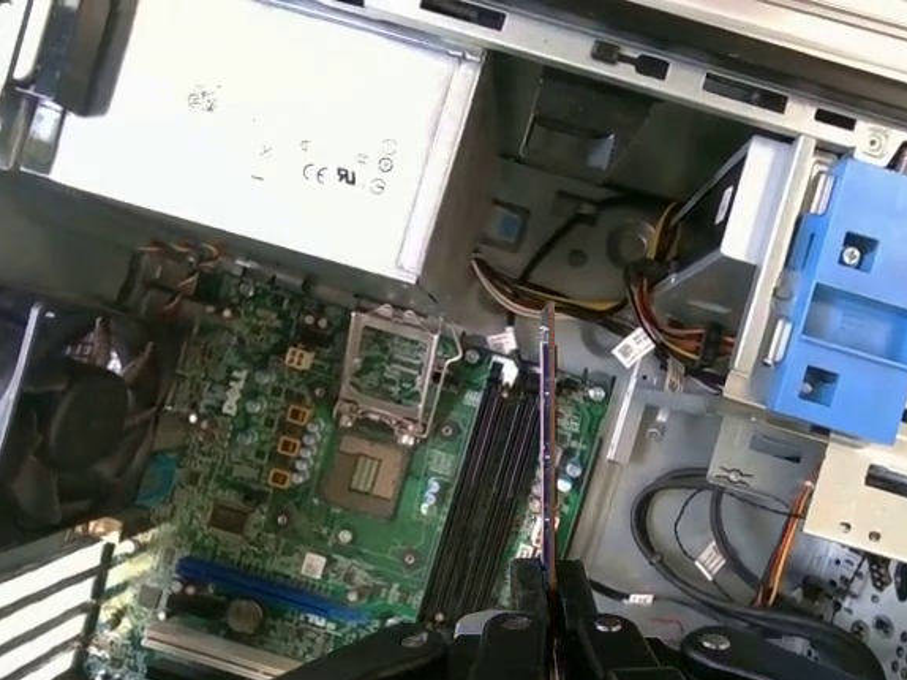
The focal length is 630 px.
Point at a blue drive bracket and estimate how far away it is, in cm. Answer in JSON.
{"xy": [860, 302], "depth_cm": 19.6}
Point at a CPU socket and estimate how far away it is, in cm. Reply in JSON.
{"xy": [387, 372], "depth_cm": 34.7}
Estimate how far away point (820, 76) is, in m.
0.187
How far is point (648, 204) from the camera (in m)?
0.349
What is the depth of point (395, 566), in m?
0.349
